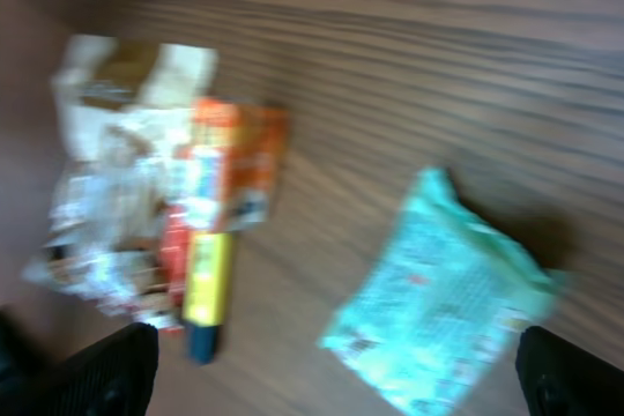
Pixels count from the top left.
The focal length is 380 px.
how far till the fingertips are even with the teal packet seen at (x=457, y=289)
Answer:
Depth-wise, along the approach, the teal packet seen at (x=457, y=289) lies in front of the fingers by 2.7 in.
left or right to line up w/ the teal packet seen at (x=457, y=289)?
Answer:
To line up with the teal packet seen at (x=457, y=289), the gripper must shift right.
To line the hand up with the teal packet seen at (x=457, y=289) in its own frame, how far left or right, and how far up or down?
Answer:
To line the gripper up with the teal packet seen at (x=457, y=289) in its own frame, it should move 2.1 in to the right and 1.4 in down.
